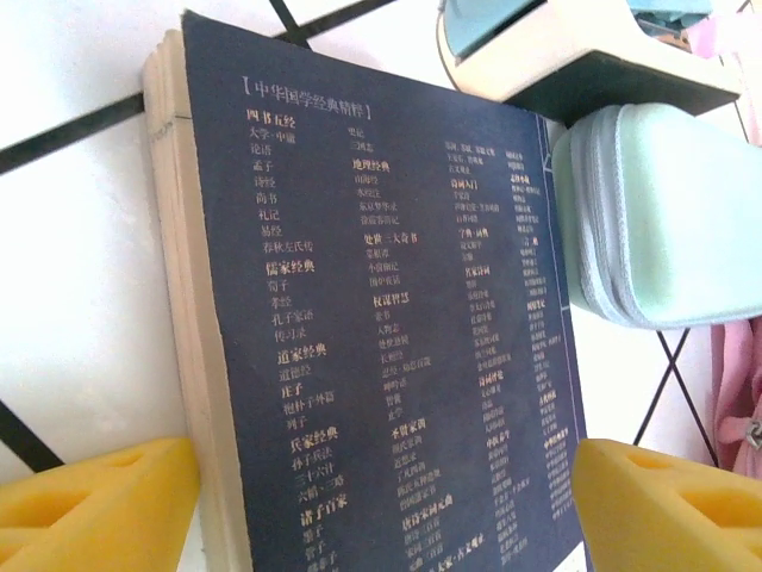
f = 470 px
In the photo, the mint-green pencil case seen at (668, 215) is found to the right of the gripper.
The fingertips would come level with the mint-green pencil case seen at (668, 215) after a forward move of 7.2 centimetres.
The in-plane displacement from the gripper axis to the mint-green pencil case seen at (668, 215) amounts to 8.8 centimetres right and 2.8 centimetres up.
